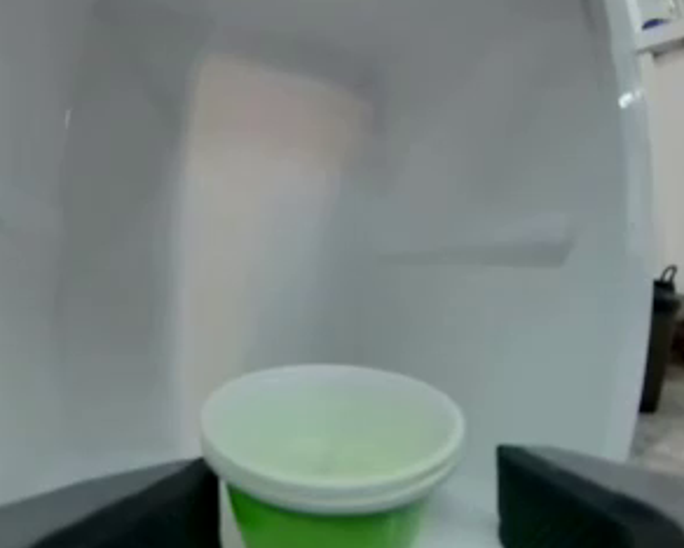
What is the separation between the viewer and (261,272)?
0.666 feet

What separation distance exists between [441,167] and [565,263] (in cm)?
9.0

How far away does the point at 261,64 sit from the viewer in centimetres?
19.8

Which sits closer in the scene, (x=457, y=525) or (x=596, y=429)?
(x=596, y=429)

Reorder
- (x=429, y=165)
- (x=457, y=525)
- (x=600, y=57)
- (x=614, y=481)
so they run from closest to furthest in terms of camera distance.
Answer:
(x=614, y=481), (x=600, y=57), (x=457, y=525), (x=429, y=165)

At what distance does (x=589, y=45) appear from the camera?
11.9 cm

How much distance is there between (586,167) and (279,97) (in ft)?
0.570

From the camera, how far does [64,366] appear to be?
5.76 inches

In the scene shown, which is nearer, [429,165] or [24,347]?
[24,347]

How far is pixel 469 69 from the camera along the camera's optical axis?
0.571 ft

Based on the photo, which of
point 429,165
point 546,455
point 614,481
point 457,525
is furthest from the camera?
point 429,165

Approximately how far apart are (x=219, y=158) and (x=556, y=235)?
0.177 meters

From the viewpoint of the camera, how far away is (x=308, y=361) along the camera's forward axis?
0.713 ft

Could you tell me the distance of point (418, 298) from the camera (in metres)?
0.206

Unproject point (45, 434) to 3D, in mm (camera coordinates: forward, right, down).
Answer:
(135, -146, 78)

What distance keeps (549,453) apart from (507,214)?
0.356 feet

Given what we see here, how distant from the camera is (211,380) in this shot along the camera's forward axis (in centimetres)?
18.9

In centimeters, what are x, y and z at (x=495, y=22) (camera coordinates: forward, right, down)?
(15.5, 8.1, -13.4)

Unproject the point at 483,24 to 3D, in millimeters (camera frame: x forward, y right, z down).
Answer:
(161, 76, -136)

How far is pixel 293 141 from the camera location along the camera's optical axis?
0.211 meters

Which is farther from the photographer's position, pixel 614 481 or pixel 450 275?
pixel 450 275

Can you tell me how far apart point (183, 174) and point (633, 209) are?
213mm

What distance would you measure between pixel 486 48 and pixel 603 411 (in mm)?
186
